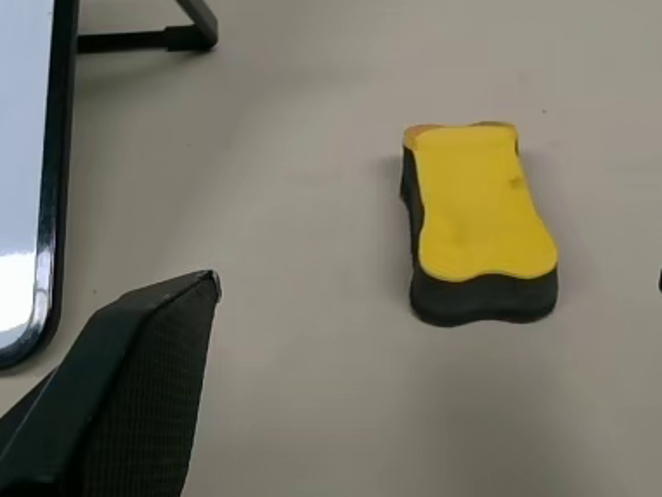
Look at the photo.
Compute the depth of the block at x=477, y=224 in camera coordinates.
179 mm
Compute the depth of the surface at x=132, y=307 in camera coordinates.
80 mm
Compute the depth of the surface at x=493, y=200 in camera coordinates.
185 mm
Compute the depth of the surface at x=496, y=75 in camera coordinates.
265 mm
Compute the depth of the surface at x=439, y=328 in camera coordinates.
180 mm
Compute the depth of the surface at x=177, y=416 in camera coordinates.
87 mm
